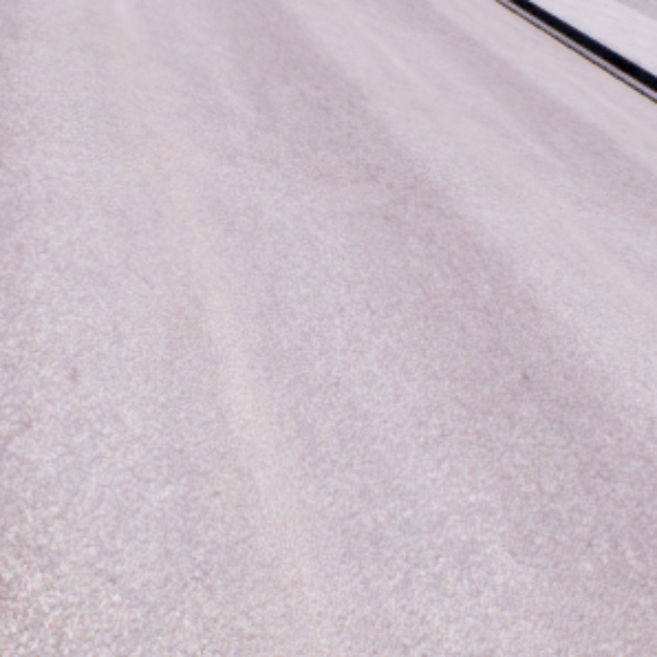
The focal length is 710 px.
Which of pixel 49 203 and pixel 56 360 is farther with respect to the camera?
pixel 49 203

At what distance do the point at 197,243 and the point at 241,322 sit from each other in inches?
30.6

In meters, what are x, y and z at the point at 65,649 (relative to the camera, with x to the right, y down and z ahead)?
(-0.92, 1.09, 2.47)

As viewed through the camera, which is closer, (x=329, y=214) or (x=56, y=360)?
(x=56, y=360)

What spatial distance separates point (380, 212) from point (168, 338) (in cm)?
257

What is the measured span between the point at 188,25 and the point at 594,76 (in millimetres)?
7811

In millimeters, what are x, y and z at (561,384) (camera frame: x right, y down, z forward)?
(1441, 321, 4766)

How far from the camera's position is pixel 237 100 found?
6.61m

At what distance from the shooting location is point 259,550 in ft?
9.98

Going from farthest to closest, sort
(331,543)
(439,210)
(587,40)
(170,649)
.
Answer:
(587,40), (439,210), (331,543), (170,649)

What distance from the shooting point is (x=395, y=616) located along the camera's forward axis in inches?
121

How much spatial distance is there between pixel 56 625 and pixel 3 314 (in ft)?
5.36

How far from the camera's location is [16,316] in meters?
3.50

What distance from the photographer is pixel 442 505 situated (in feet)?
11.8

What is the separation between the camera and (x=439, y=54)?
10.4 metres

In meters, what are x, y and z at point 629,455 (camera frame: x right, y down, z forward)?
(1.71, 0.70, 4.45)

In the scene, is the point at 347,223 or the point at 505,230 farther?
the point at 505,230

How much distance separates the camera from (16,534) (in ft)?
8.79

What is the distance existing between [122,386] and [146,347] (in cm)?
33

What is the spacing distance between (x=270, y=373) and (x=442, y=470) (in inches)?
39.6

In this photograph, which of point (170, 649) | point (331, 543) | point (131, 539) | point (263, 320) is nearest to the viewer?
point (170, 649)

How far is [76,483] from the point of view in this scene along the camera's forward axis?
2935 millimetres

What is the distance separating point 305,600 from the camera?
2956mm
